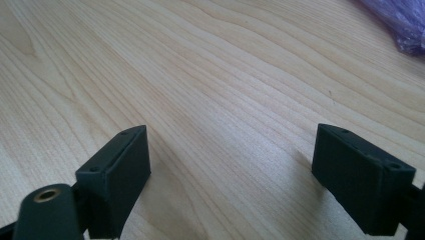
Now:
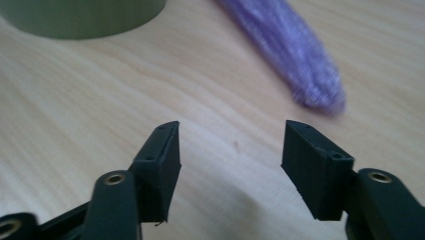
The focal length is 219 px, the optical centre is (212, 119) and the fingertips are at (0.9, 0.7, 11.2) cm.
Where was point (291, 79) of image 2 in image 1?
[398, 20]
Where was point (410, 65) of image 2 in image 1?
out of view
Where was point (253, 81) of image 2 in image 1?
[343, 26]
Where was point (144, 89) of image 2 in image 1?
[219, 33]
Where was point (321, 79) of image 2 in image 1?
out of view
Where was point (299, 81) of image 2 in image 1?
[411, 22]
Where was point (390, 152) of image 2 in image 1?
out of view
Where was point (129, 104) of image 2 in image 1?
[205, 48]
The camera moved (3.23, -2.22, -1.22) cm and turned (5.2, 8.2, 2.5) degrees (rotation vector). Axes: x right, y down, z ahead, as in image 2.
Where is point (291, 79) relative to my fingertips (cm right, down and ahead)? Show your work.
Same point in image 1: (398, 20)
Lens distortion: small
Without the rotation = (398, 20) rotated by (-5.2, -8.2, -2.5) degrees = (341, 45)
Shift in x = 341 − 291 = 50 px
Pixels from centre = 341 − 212 = 129 px
Depth = (focal length × move right − pixels from centre × move ahead) ÷ shift = (219 × 3.23 − 129 × (-1.22)) ÷ 50 = (707.37 − (-157.38)) ÷ 50 = 864.75 ÷ 50 = 17.3 cm
Right of the camera = (x − centre x) × depth ÷ focal length = (291 − 212) × 17.3 ÷ 219 = 6.2 cm
Down from the camera = (y − centre y) × depth ÷ focal length = (79 − 119) × 17.3 ÷ 219 = -3.2 cm
From the fingertips = (right, down, depth) − fingertips = (6.2, -3.2, 17.3) − (0.9, 0.7, 11.2) = (5.3, -3.9, 6.1) cm
Between the fingers? no
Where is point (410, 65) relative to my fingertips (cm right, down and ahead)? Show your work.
Same point in image 1: out of view, so can't triangulate
Estimated depth ≈ 21.3 cm
Right of the camera ≈ 19.5 cm
Down from the camera ≈ -5.4 cm
From the fingertips = (right, down, depth) − fingertips = (19.5, -5.4, 21.3) − (0.9, 0.7, 11.2) = (18.6, -6.1, 10.1) cm
Between the fingers? no
